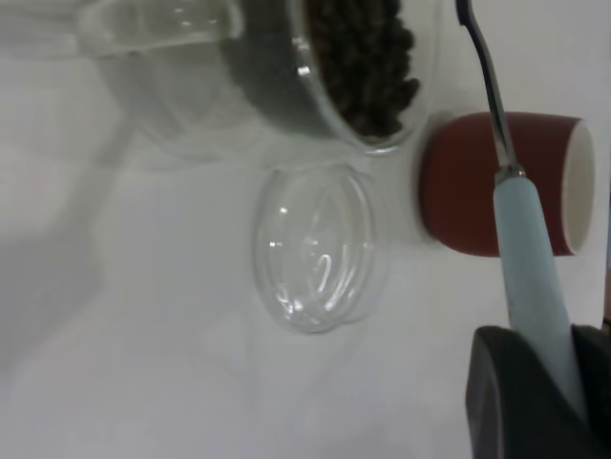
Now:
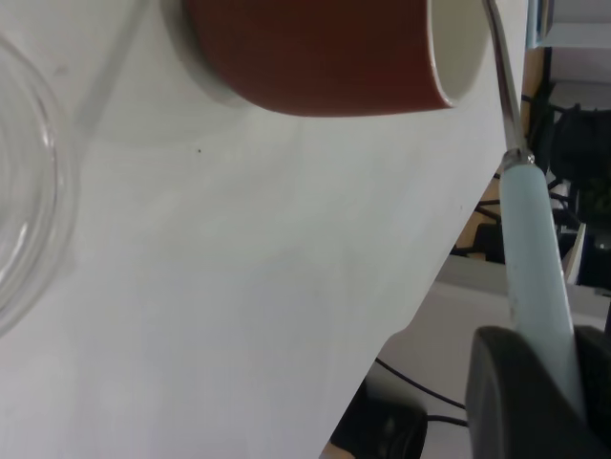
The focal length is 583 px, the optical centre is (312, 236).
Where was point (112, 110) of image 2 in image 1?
[386, 235]
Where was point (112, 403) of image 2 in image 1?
[355, 408]
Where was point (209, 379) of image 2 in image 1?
[396, 425]
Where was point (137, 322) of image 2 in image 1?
[373, 362]
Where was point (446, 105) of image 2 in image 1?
[571, 253]
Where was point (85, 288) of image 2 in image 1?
[359, 328]
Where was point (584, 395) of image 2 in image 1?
on the gripper
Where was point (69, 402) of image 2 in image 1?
[341, 394]
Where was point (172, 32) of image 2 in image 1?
[414, 202]
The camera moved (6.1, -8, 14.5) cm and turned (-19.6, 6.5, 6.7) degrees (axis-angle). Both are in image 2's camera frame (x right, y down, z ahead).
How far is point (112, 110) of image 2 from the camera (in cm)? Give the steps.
In image 1: (386, 235)
Lens distortion: small
Without the rotation = (386, 235) rotated by (19.6, -6.5, -6.7) degrees = (309, 23)
Shift in x = 309 - 112 = 197 px
Pixels from centre = 309 - 312 = -3 px
Depth = (focal length * move right - pixels from centre * move ahead) / shift = (583 * 6.1 - (-3) * 14.5) / 197 = (3556.3 - (-43.5)) / 197 = 3599.8 / 197 = 18.3 cm
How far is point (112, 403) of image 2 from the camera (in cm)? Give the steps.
In image 1: (355, 408)
Lens distortion: small
Without the rotation = (355, 408) rotated by (19.6, -6.5, -6.7) degrees = (295, 202)
Shift in y = 202 - 403 = -201 px
Pixels from centre = 202 - 236 = -34 px
Depth = (focal length * move down - pixels from centre * move ahead) / shift = (583 * (-8) - (-34) * 14.5) / (-201) = (-4664 - (-493)) / (-201) = -4171 / (-201) = 20.8 cm
